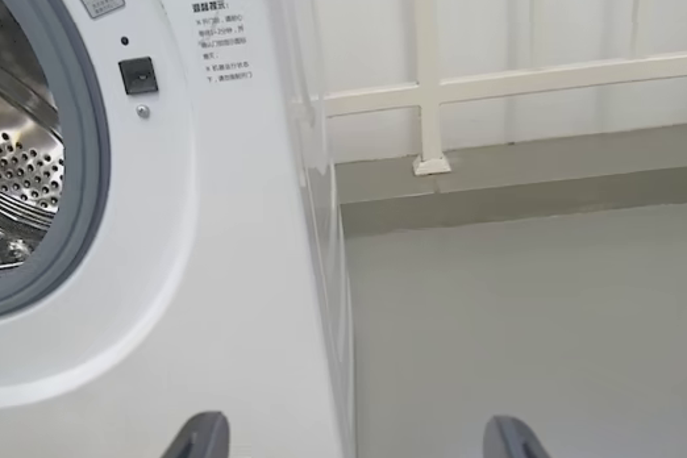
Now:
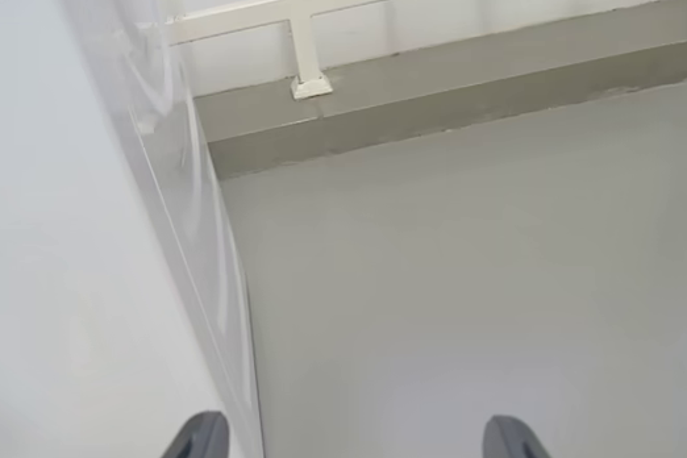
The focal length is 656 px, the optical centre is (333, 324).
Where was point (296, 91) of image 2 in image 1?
[418, 168]
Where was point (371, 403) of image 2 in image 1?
[458, 450]
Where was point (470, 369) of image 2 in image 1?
[554, 432]
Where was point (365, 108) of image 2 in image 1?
[477, 188]
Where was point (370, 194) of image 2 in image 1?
[474, 265]
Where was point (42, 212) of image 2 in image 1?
[230, 239]
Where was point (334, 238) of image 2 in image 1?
[437, 301]
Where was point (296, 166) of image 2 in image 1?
[407, 233]
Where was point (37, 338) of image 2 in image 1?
[202, 340]
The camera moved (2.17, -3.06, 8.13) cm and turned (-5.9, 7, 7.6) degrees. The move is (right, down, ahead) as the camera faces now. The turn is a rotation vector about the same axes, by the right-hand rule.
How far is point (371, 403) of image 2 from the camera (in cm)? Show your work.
Same point in image 1: (458, 450)
Lens distortion: small
Without the rotation = (458, 450) rotated by (5.9, -7, -7.6) degrees = (386, 368)
Disparity in y = 368 - 403 = -35 px
Pixels from centre = 368 - 324 = 44 px
Depth = (focal length · move down - pixels from centre · move ahead) / disparity = (656 · (-3.06) - 44 · 8.13) / (-35) = (-2007.36 - 357.72) / (-35) = -2365.08 / (-35) = 67.6 cm
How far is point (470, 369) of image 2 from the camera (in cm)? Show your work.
Same point in image 1: (554, 432)
Lens distortion: small
Without the rotation = (554, 432) rotated by (5.9, -7, -7.6) degrees = (474, 338)
Disparity in y = 338 - 369 = -31 px
Pixels from centre = 338 - 324 = 14 px
Depth = (focal length · move down - pixels from centre · move ahead) / disparity = (656 · (-3.06) - 14 · 8.13) / (-31) = (-2007.36 - 113.82) / (-31) = -2121.18 / (-31) = 68.4 cm
